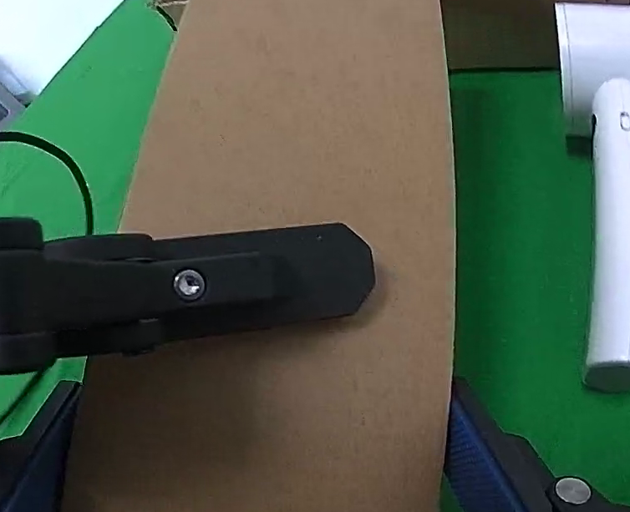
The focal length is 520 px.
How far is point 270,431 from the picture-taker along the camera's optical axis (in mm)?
99

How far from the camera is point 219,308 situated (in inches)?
3.57

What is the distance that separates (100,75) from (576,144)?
18.59 inches

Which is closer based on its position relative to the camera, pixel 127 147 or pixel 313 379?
pixel 313 379

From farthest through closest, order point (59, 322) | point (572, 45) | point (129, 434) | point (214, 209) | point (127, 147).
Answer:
1. point (127, 147)
2. point (572, 45)
3. point (214, 209)
4. point (129, 434)
5. point (59, 322)

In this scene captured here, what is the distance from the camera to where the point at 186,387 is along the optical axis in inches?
3.92

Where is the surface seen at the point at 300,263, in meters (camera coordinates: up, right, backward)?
(-0.002, -0.003, -0.102)

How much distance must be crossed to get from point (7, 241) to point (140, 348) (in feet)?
0.100

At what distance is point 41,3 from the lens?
1.935m

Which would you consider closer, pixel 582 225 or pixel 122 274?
pixel 122 274

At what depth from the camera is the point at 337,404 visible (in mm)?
104

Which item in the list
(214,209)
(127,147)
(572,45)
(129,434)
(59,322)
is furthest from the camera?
(127,147)

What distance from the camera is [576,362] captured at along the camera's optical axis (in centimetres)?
16.5

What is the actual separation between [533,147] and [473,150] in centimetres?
3.0

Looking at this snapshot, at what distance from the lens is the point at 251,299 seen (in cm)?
9.3

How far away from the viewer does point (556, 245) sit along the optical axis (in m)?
0.194

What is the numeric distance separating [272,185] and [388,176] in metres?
0.029

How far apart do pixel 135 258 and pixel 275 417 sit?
0.042 meters

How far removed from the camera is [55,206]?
362 millimetres

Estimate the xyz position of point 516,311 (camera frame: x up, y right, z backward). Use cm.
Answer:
(-2.1, 7.7, -18.6)

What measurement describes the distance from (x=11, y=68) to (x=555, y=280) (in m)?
3.102

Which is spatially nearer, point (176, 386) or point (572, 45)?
point (176, 386)

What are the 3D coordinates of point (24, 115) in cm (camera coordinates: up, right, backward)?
(17.4, -35.4, -54.4)
